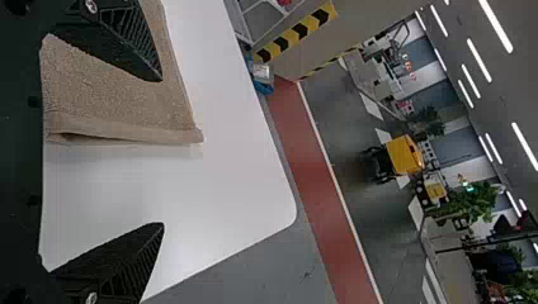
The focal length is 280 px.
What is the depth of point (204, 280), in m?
1.194
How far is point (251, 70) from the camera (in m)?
2.207
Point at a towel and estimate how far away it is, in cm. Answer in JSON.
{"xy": [107, 108], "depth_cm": 25.6}
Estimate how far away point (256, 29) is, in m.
2.385
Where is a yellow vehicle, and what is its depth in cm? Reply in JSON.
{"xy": [392, 160], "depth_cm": 435.6}
